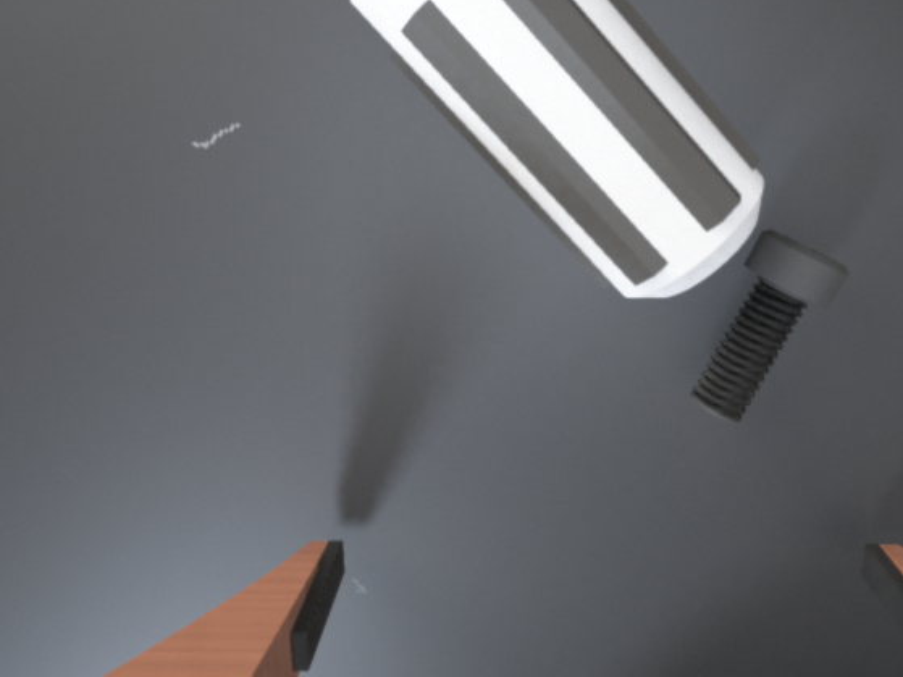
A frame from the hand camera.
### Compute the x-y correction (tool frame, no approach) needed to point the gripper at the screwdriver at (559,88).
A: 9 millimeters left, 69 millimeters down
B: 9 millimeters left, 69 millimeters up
B: 9 millimeters left, 69 millimeters up

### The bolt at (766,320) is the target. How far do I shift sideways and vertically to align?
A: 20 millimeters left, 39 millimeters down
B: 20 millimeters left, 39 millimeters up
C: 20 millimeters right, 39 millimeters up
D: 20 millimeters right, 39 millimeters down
C: 20 millimeters right, 39 millimeters up

